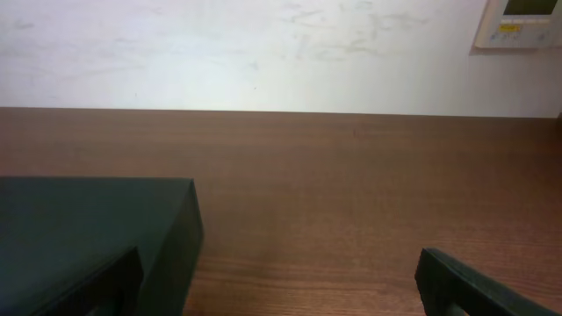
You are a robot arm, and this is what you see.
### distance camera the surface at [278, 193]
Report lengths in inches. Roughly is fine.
Maybe 15 in.

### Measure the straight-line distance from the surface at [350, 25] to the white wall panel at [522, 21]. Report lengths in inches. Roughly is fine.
It comes to 12 in.

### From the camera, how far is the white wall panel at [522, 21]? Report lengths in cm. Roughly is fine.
Approximately 51 cm.

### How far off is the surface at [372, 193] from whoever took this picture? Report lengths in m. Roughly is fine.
I'd estimate 0.39 m.

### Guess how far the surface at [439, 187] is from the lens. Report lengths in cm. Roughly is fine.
Roughly 40 cm from the viewpoint.

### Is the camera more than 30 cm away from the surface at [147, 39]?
yep

